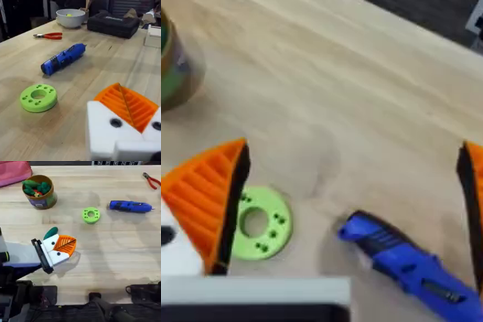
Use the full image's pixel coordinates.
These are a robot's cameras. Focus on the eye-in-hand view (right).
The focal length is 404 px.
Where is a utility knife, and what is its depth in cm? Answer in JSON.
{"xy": [409, 272], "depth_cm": 45.5}
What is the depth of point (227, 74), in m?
0.58
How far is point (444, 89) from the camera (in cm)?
57.5
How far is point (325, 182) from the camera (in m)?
0.53
